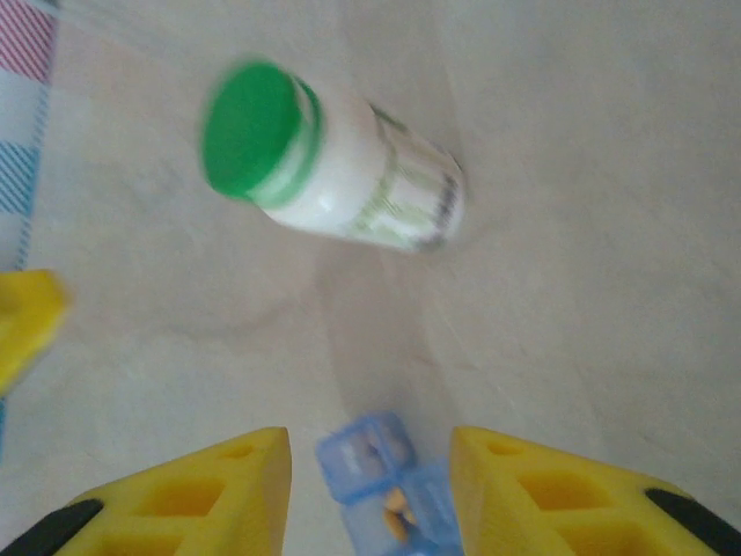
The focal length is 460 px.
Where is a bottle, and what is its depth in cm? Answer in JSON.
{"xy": [305, 151], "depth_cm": 12.7}
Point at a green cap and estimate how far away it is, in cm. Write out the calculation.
Pixel: (256, 118)
Endpoints: (243, 199), (280, 67)
Size in the image = sqrt((280 - 243)^2 + (199 - 67)^2) = 137 px
Physical size ≈ 3.8 cm
Depth = focal length * physical size / size in the image = 460 * 3.8 / 137 = 12.8 cm
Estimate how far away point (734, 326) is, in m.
0.143
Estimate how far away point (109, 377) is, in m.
0.396
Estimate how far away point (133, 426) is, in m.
0.365
